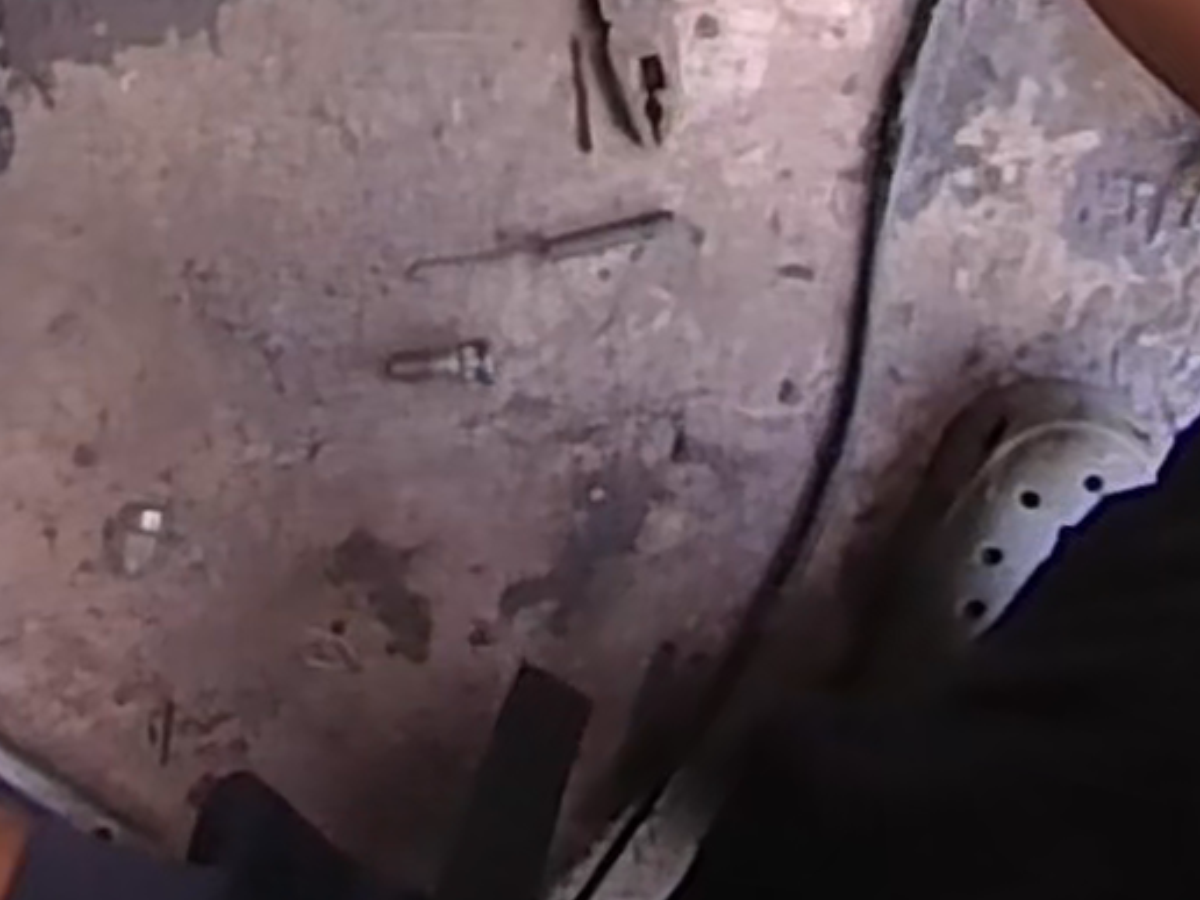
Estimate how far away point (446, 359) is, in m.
0.68
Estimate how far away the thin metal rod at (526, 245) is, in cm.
68.6
